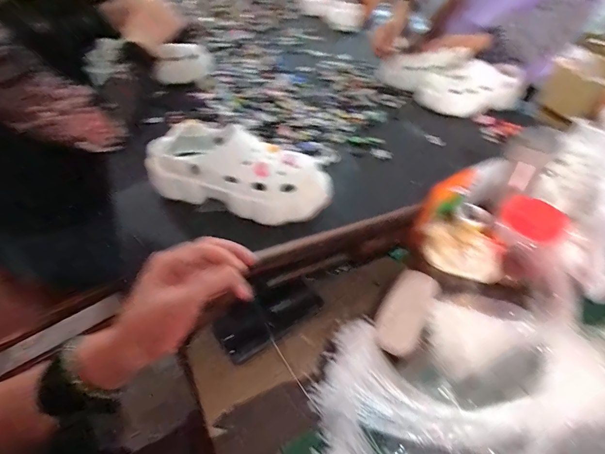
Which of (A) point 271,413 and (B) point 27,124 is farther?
(B) point 27,124

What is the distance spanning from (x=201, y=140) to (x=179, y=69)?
438mm

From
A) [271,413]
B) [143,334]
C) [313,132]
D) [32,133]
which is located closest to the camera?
[143,334]

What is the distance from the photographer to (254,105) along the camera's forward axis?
782 millimetres

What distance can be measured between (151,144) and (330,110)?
0.45 meters

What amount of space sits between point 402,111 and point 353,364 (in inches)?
26.51

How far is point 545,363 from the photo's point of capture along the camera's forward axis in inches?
18.51

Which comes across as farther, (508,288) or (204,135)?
(508,288)

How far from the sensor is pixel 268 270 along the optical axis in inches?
20.05

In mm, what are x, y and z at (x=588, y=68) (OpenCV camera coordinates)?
(1712, -950, 2058)

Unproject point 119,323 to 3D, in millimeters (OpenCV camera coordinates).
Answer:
(-160, 85, 301)

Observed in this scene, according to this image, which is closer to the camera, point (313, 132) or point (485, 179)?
point (485, 179)

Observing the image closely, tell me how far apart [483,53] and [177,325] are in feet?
3.22

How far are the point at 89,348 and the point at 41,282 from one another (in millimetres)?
714

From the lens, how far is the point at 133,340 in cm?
30.7

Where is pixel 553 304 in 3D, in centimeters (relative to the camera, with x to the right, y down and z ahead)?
(38.4, 11.8, 52.7)

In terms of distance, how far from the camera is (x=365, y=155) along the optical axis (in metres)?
0.69

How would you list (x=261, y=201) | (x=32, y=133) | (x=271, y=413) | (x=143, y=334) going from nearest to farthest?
(x=143, y=334) → (x=271, y=413) → (x=261, y=201) → (x=32, y=133)

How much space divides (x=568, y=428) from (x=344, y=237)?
1.201 ft

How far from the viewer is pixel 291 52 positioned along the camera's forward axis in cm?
115.3

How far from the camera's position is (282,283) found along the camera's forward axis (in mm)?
546

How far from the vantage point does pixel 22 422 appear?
31.7 centimetres

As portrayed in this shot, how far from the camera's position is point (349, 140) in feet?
2.40
